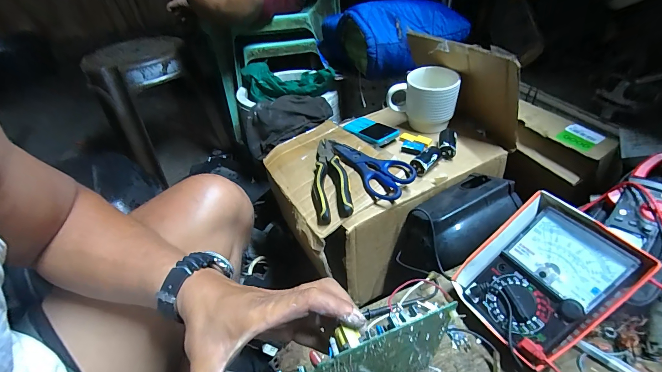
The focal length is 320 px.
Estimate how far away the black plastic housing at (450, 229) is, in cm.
48.7
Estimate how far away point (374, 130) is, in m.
0.625
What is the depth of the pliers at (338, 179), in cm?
53.6
